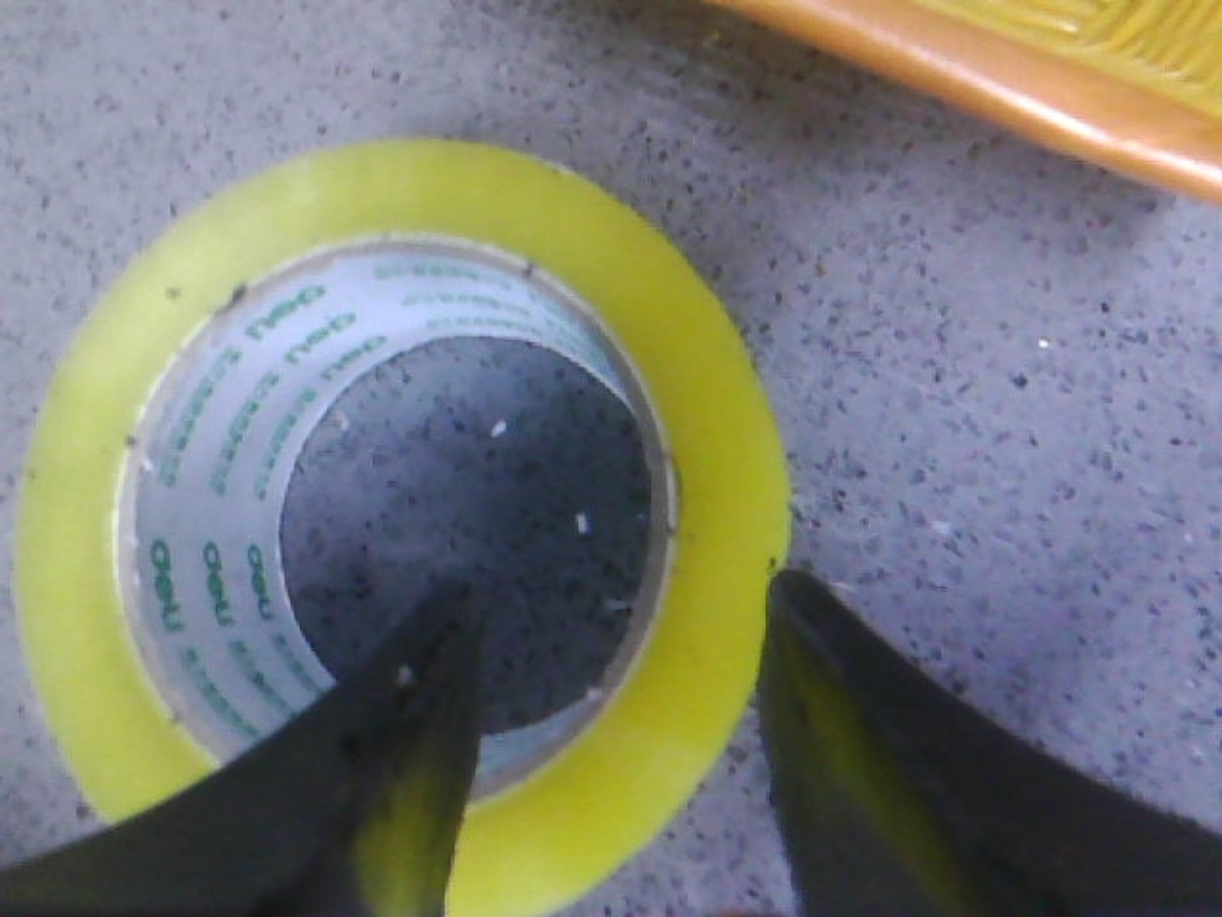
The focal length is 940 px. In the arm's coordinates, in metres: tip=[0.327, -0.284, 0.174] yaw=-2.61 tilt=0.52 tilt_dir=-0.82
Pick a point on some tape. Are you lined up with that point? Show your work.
Tape: pixel (354, 256)
Going straight down, the gripper lands at: (612, 682)
Error right in the picture ≈ -0.040 m
Error up in the picture ≈ 0.058 m
Picture right, in the arm's axes = (cos(yaw), sin(yaw)) = (cos(-2.61), sin(-2.61)) = (-0.862, -0.507)
Picture up, in the arm's axes = (-sin(yaw), cos(yaw)) = (0.507, -0.862)
Move = error right × picture right + error up × picture up = -0.040 × (-0.862, -0.507) + 0.058 × (0.507, -0.862) = (0.064, -0.030) m
New position = tip + move = (0.327, -0.284) + (0.064, -0.030) = (0.391, -0.314) m
Length of the move = √(0.064² + (-0.030)²) = 0.071 m
Lined up (within 0.02 m)? 0.071 ≥ 0.02, so no
